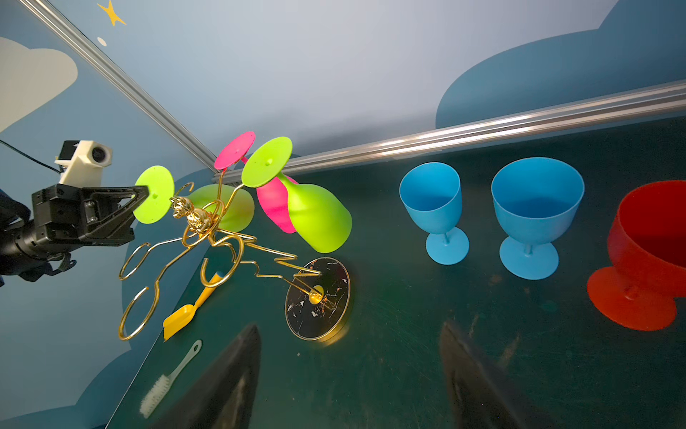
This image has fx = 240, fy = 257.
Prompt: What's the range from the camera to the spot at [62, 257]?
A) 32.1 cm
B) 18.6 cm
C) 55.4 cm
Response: A)

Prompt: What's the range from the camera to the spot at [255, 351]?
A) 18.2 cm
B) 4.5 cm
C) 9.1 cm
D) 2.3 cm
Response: C)

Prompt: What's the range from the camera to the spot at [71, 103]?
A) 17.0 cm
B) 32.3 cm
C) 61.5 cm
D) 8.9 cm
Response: C)

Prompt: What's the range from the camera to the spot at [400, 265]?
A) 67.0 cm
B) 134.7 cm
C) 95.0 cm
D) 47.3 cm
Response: D)

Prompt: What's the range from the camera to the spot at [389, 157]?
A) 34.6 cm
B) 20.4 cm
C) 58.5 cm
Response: C)

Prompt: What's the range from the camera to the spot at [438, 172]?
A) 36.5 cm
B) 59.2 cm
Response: A)

